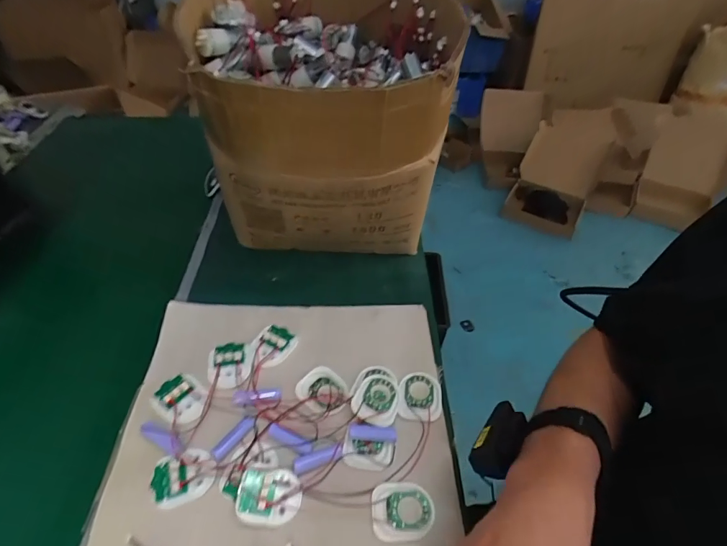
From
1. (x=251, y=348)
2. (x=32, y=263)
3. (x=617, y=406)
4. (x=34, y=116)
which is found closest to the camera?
(x=617, y=406)

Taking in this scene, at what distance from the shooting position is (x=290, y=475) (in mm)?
406

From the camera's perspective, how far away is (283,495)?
0.391m

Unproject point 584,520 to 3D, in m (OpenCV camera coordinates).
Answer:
(0.138, 0.155, 0.264)

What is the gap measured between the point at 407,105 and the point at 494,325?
1.348m

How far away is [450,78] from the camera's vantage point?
0.409 metres

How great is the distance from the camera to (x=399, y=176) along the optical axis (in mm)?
490

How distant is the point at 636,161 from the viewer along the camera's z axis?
2.316 m

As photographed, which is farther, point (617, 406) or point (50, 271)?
point (50, 271)

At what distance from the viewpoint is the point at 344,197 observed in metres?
0.505

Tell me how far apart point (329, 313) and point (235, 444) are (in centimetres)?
20.2

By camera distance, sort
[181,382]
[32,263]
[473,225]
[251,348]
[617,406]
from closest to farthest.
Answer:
1. [617,406]
2. [181,382]
3. [251,348]
4. [32,263]
5. [473,225]

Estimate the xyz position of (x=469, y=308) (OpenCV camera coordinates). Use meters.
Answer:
(0.408, 0.137, 1.620)

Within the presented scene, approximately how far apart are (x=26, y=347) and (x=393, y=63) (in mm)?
760

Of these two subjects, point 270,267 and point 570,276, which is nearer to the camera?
point 270,267

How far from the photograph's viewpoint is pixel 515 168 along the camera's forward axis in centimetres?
233.2

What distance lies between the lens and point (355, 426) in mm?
434

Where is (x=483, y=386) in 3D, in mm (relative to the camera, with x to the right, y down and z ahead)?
(442, 418, 1552)

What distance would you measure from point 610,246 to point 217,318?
189.4 cm

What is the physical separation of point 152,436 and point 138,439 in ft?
0.057

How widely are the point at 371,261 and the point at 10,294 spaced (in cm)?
59.8

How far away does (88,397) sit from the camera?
2.614 ft

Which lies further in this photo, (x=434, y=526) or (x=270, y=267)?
(x=270, y=267)
